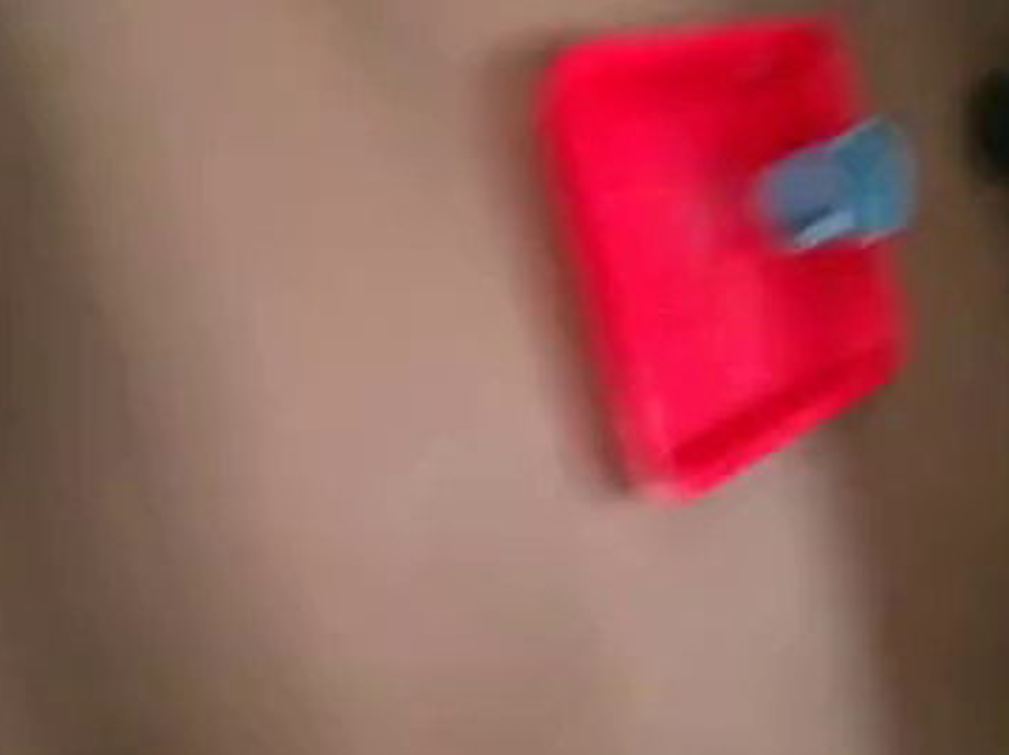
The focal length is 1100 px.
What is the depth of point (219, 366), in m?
0.47
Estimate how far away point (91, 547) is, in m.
0.42
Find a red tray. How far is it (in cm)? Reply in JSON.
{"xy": [741, 340], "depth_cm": 73.4}
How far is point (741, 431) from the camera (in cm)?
70.5
